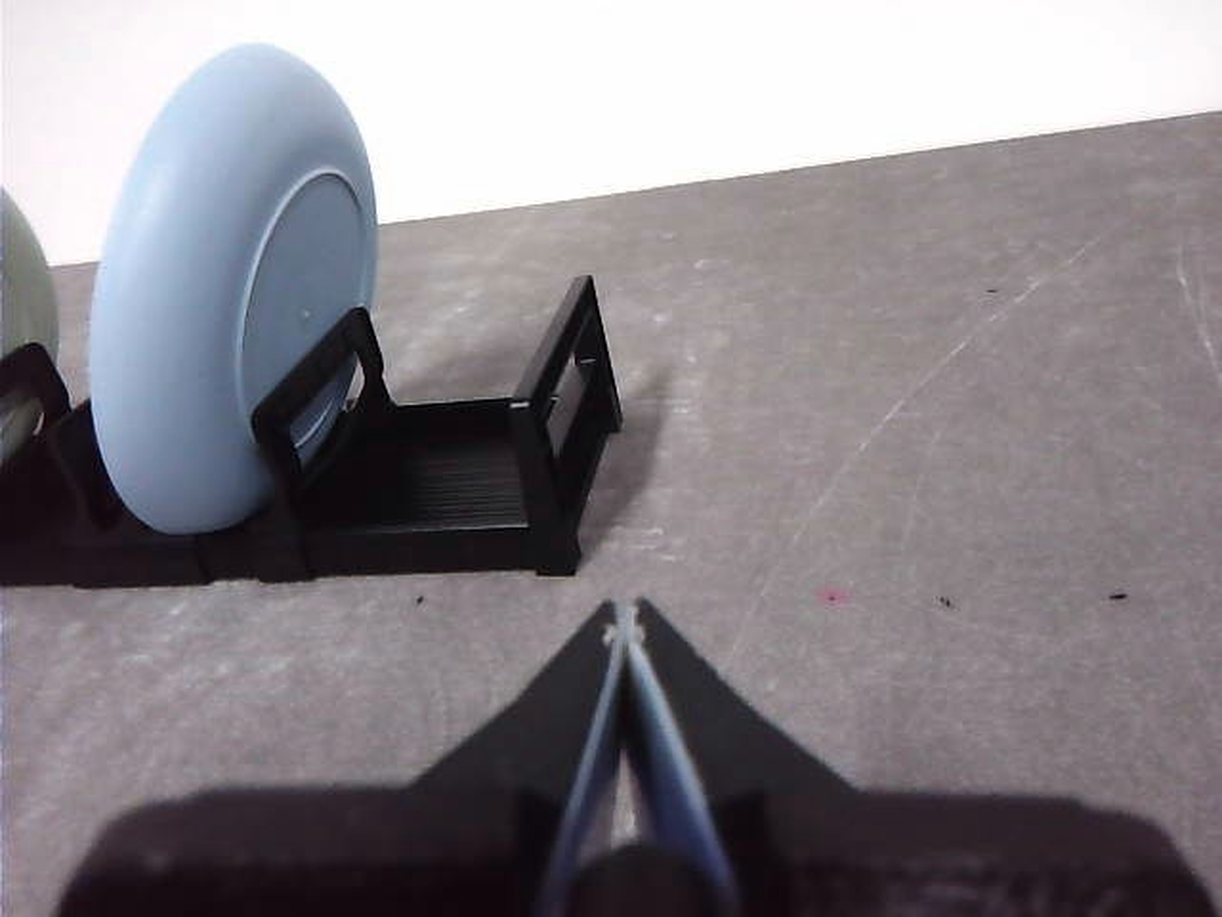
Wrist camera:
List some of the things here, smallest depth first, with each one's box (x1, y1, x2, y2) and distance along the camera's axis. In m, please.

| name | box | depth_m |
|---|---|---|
| light blue plate | [90, 46, 376, 533] | 0.292 |
| black dish rack | [0, 277, 622, 586] | 0.395 |

